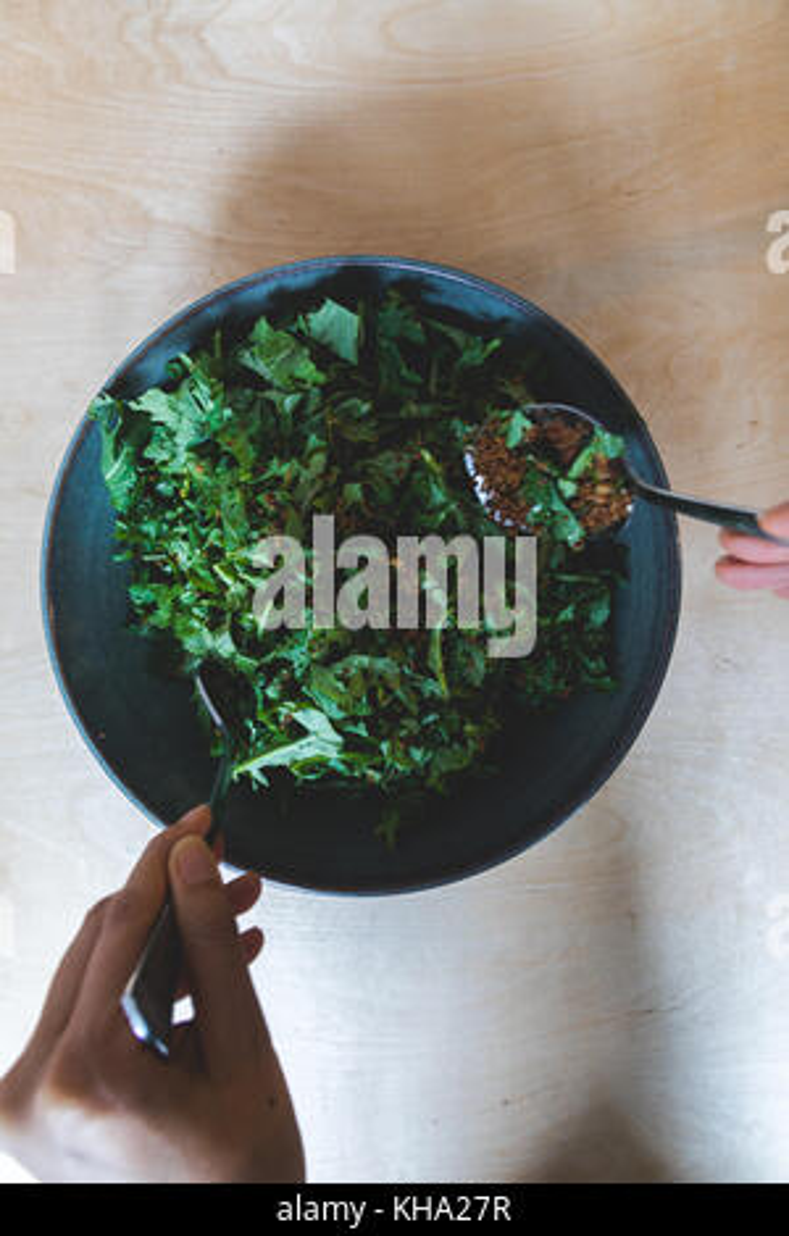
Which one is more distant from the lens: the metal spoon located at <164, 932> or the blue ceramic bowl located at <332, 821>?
the blue ceramic bowl
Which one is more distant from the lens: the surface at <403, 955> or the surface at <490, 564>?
the surface at <403, 955>
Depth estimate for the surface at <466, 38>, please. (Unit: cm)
about 67.5 cm
